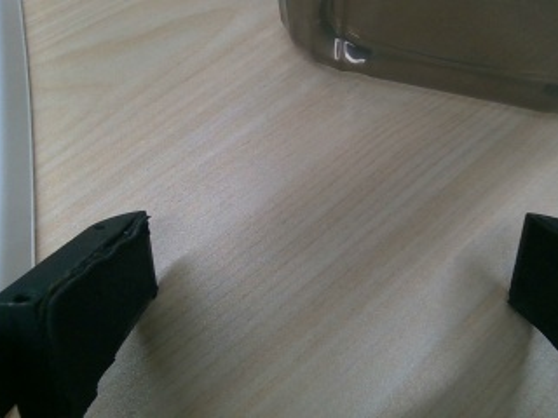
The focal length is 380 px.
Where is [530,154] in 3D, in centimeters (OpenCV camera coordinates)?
(8.0, -1.7, 11.5)

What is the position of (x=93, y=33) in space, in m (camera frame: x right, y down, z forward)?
(-0.070, -0.066, 0.145)

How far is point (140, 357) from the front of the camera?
0.10 meters

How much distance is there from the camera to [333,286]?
100mm

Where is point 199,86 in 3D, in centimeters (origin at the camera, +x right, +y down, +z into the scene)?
(-2.7, -4.2, 13.2)

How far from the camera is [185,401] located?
0.09 m

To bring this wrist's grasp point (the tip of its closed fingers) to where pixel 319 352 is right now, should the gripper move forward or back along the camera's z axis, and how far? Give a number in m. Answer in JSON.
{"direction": "back", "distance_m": 0.019}

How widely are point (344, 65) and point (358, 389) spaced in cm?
10.4

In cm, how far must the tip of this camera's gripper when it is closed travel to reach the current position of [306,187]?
1.6

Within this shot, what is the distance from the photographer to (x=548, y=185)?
0.11 metres

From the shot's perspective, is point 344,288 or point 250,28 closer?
point 344,288

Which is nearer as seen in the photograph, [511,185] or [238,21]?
[511,185]

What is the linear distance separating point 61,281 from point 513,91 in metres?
0.14

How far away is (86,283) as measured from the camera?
6.5 centimetres

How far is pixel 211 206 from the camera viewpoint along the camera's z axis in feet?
0.37

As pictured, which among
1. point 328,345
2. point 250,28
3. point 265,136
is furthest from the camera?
point 250,28

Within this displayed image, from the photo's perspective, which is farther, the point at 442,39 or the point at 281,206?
the point at 442,39

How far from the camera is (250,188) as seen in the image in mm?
114

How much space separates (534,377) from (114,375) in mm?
103

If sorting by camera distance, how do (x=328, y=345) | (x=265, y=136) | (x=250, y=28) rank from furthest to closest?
(x=250, y=28), (x=265, y=136), (x=328, y=345)

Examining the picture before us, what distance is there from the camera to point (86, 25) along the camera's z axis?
0.15 meters

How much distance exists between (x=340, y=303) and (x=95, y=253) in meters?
0.06

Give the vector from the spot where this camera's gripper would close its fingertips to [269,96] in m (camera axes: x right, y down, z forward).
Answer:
(-0.019, -0.046, 0.016)

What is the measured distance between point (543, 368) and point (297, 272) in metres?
0.07

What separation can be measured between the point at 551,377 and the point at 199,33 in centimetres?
15.4

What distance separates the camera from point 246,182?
0.12 m

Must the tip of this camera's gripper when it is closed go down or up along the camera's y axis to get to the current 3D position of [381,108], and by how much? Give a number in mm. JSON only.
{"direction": "up", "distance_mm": 41}
